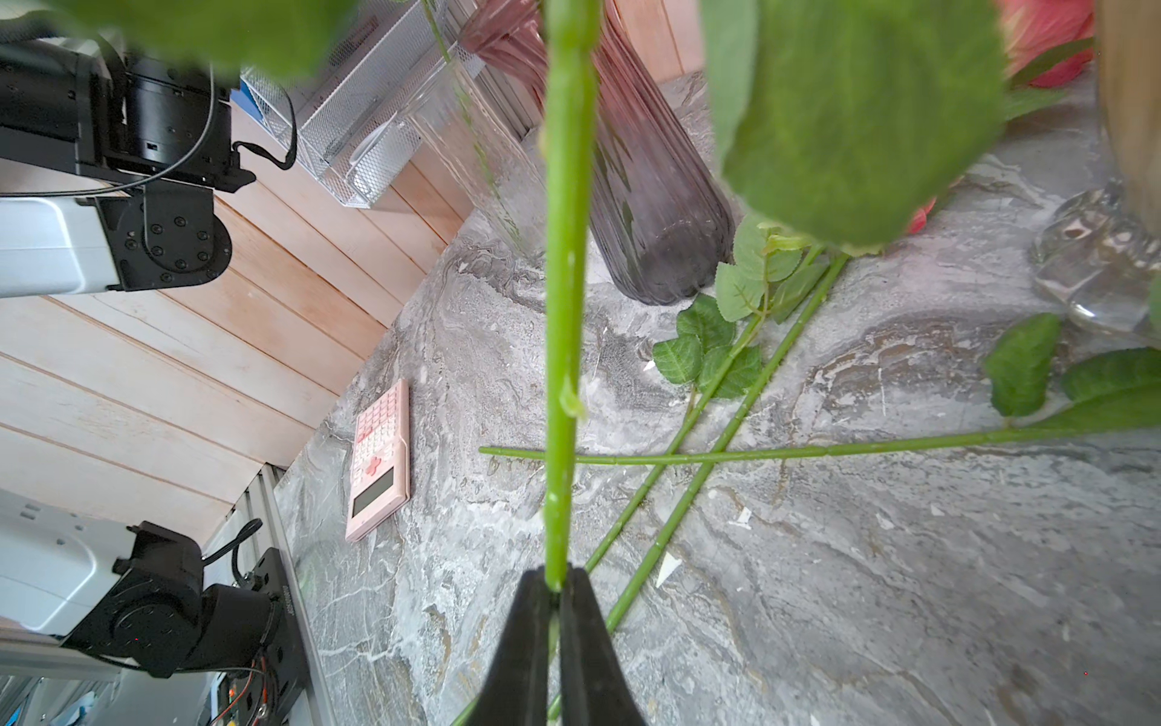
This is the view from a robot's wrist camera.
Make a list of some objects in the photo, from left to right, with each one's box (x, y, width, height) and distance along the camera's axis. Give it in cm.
1. white metal mesh basket: [242, 0, 241, 208]; 59.9 cm
2. pink calculator: [346, 379, 65, 164]; 42.1 cm
3. clear glass vase: [461, 0, 272, 304]; 28.8 cm

